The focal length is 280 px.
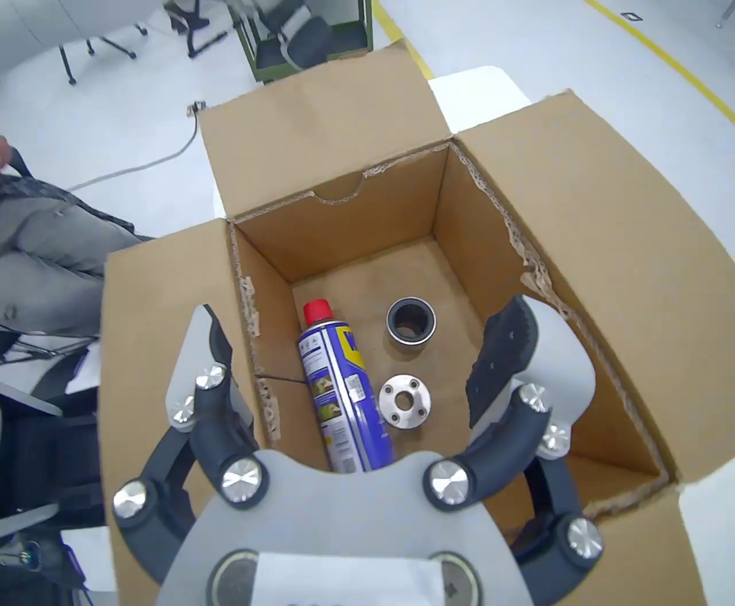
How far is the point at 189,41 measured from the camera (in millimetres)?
1818

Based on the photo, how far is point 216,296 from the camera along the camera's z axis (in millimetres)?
219

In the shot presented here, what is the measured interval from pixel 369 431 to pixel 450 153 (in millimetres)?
277

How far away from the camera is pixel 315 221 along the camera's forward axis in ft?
0.955

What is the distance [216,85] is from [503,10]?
2.053 m

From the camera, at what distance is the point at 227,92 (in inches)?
62.68

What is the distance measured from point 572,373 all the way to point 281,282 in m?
0.321

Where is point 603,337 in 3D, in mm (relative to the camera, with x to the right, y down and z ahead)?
(160, 28, 170)

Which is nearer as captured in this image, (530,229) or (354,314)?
(530,229)

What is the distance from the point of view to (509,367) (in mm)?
77

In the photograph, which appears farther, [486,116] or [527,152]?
[486,116]

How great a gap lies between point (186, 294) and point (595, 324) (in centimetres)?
30.3

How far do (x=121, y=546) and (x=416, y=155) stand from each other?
14.53 inches

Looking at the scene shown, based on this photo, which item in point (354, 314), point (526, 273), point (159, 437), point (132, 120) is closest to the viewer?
point (159, 437)

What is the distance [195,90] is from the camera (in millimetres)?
1629

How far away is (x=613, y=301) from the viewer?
0.175 m

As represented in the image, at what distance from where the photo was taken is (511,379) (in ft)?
0.240

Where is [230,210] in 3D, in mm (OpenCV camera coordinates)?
(-122, -79, 255)

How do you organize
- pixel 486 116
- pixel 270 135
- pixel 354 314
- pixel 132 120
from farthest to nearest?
pixel 132 120, pixel 486 116, pixel 354 314, pixel 270 135

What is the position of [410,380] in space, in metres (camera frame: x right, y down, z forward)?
(0.056, 0.096, 0.303)

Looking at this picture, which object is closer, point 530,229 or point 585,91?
point 530,229

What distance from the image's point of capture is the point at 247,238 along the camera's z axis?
27.8 centimetres

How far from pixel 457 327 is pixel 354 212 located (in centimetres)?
18.6
